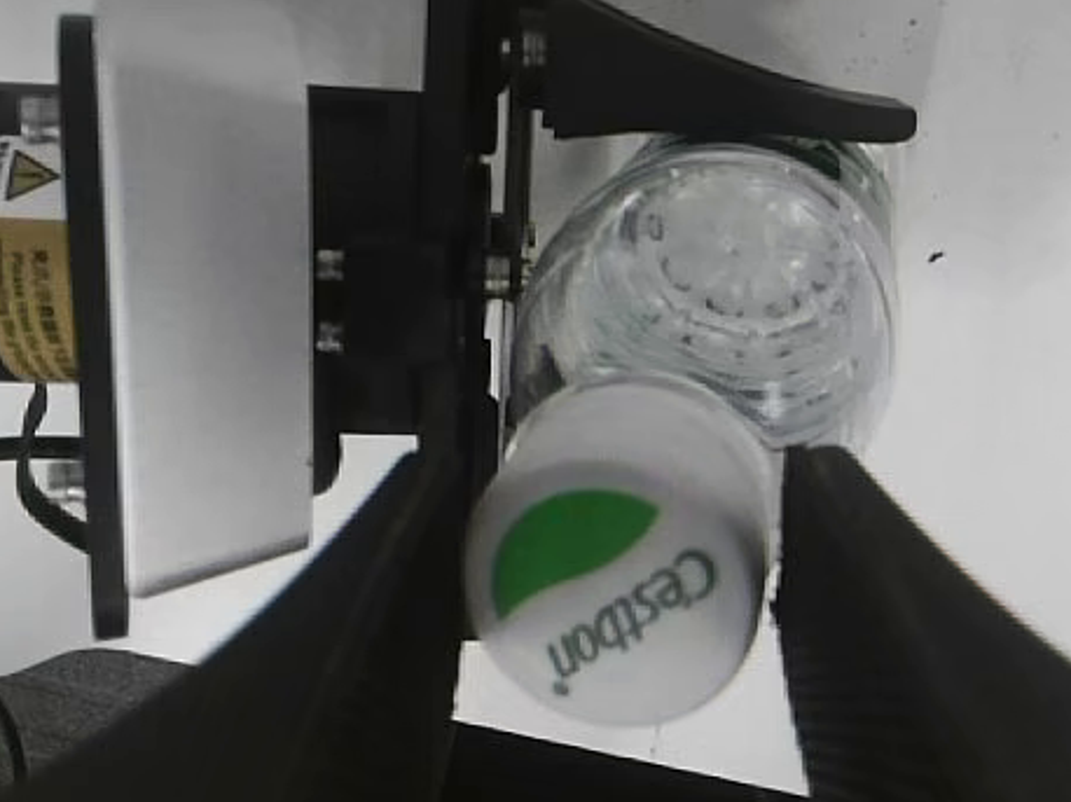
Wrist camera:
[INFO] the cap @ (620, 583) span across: 3.0 centimeters
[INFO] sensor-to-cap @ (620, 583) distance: 11.3 centimeters
